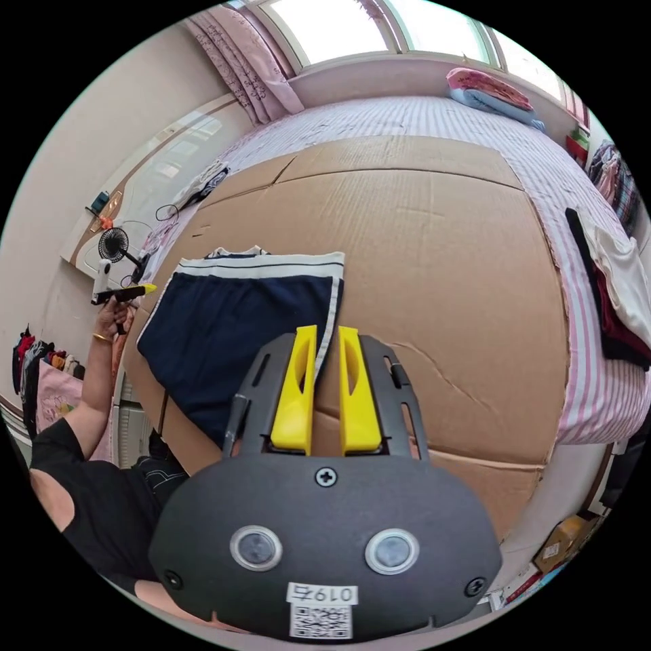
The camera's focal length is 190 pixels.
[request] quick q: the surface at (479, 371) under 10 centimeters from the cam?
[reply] no
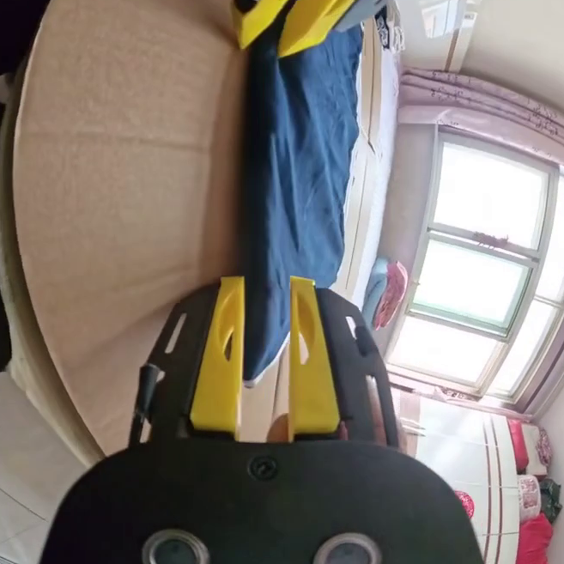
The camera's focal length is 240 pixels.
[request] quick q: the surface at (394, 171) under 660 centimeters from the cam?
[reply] yes
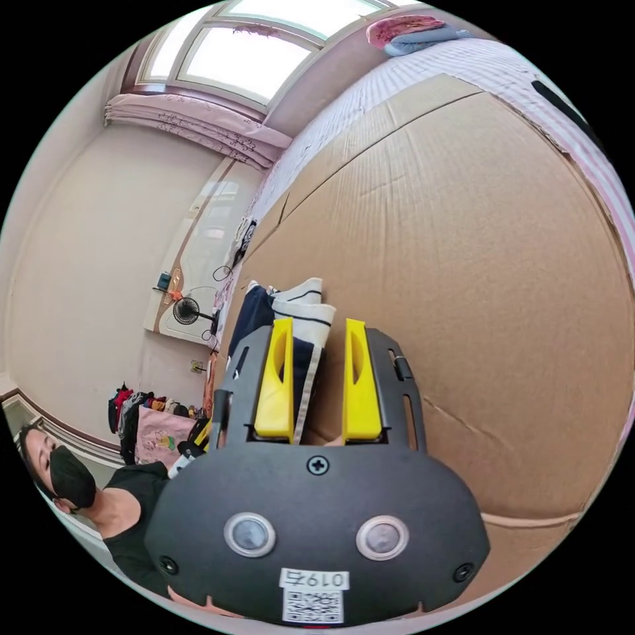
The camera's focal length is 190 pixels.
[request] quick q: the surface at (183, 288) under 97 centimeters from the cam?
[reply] no
